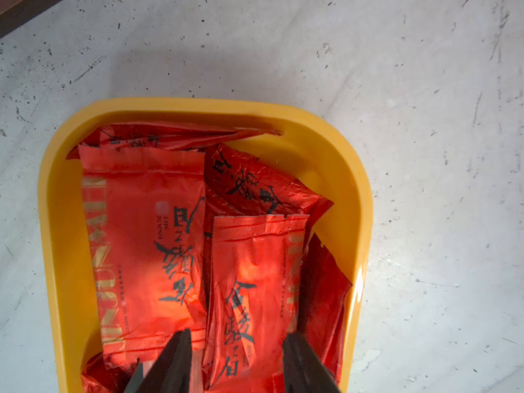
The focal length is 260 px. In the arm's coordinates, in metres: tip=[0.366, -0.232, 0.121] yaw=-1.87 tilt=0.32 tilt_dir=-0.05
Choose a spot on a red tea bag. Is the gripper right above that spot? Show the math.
Red tea bag: at (326, 285)
Going straight down, the gripper lands at: (246, 297)
Error right in the picture ≈ 0.042 m
Error up in the picture ≈ 0.000 m
Picture right, in the arm's axes = (cos(yaw), sin(yaw)) = (cos(-1.87), sin(-1.87)) = (-0.295, -0.956)
Picture up, in the arm's axes = (-sin(yaw), cos(yaw)) = (0.956, -0.295)
Move = error right · picture right + error up · picture up = 0.042 · (-0.295, -0.956) + 0.000 · (0.956, -0.295) = (-0.012, -0.040) m
New position = tip + move = (0.366, -0.232) + (-0.012, -0.040) = (0.354, -0.272) m
Length of the move = √((-0.012)² + (-0.040)²) = 0.042 m
Lined up (within 0.02 m)? 0.042 ≥ 0.02, so no
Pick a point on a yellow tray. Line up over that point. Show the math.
Yellow tray: at (343, 178)
Going straight down, the gripper lands at: (246, 297)
Error right in the picture ≈ 0.047 m
Error up in the picture ≈ 0.054 m
Picture right, in the arm's axes = (cos(yaw), sin(yaw)) = (cos(-1.87), sin(-1.87)) = (-0.295, -0.956)
Picture up, in the arm's axes = (-sin(yaw), cos(yaw)) = (0.956, -0.295)
Move = error right · picture right + error up · picture up = 0.047 · (-0.295, -0.956) + 0.054 · (0.956, -0.295) = (0.038, -0.061) m
New position = tip + move = (0.366, -0.232) + (0.038, -0.061) = (0.404, -0.293) m
Length of the move = √(0.038² + (-0.061)²) = 0.072 m
Already lined up (within 0.02 m)? 0.072 ≥ 0.02, so no
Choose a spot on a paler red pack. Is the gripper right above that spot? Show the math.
Paler red pack: at (258, 243)
Going straight down, the gripper lands at: (246, 297)
Error right in the picture ≈ 0.005 m
Error up in the picture ≈ 0.025 m
Picture right, in the arm's axes = (cos(yaw), sin(yaw)) = (cos(-1.87), sin(-1.87)) = (-0.295, -0.956)
Picture up, in the arm's axes = (-sin(yaw), cos(yaw)) = (0.956, -0.295)
Move = error right · picture right + error up · picture up = 0.005 · (-0.295, -0.956) + 0.025 · (0.956, -0.295) = (0.022, -0.012) m
New position = tip + move = (0.366, -0.232) + (0.022, -0.012) = (0.388, -0.244) m
Length of the move = √(0.022² + (-0.012)²) = 0.025 m
Lined up (within 0.02 m)? 0.025 ≥ 0.02, so no
